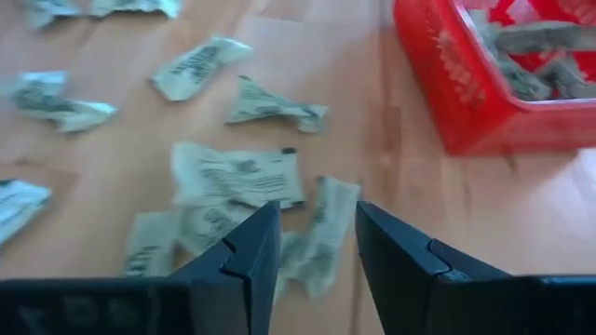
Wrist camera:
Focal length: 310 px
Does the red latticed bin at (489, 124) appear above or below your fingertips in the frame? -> Above.
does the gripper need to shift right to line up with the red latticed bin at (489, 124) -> Yep.
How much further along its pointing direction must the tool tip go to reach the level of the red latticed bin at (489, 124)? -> Around 1.2 inches.
